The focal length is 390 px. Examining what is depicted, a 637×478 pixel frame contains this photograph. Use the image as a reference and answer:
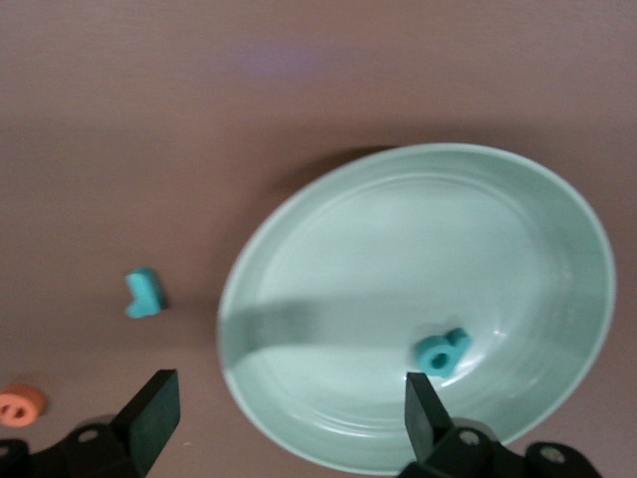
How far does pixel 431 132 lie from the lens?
179 mm

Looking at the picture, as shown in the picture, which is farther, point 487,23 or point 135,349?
point 135,349

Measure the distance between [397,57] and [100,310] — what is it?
7.75 inches

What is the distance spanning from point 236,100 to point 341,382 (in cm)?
16.5

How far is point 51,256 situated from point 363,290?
0.527ft

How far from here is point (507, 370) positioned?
227mm

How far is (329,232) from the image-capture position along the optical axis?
7.38 inches

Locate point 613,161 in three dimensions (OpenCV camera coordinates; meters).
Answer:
(0.146, -0.039, 0.190)

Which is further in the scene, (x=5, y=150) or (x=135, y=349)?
(x=135, y=349)

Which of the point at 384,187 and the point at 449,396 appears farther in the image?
the point at 449,396

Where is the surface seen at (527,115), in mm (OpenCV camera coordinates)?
(96, -59, 179)

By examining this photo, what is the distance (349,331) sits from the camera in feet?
0.701

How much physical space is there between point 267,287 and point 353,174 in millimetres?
72

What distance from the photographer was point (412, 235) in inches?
7.58

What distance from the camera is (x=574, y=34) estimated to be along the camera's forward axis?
167 millimetres

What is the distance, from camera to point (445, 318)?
0.215 meters

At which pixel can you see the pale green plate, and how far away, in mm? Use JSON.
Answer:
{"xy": [328, 259], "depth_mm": 194}

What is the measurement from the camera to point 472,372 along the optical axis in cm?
23.0
